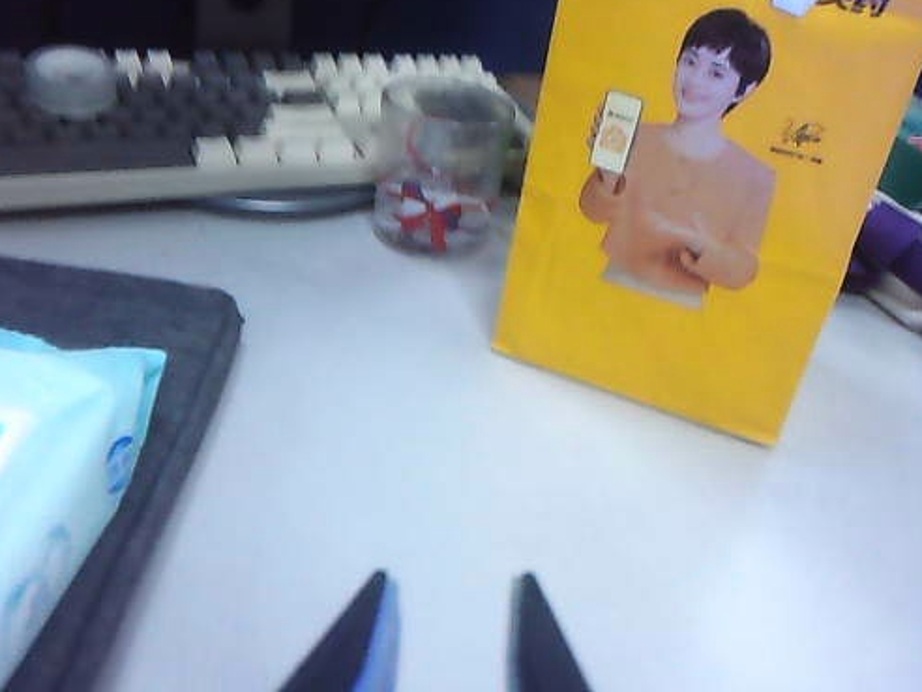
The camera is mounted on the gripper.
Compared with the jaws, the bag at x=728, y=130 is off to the right.
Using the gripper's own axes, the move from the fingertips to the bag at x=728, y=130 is 8.8 cm to the right, 5.4 cm down and 27.6 cm forward.
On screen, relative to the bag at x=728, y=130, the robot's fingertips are lower.
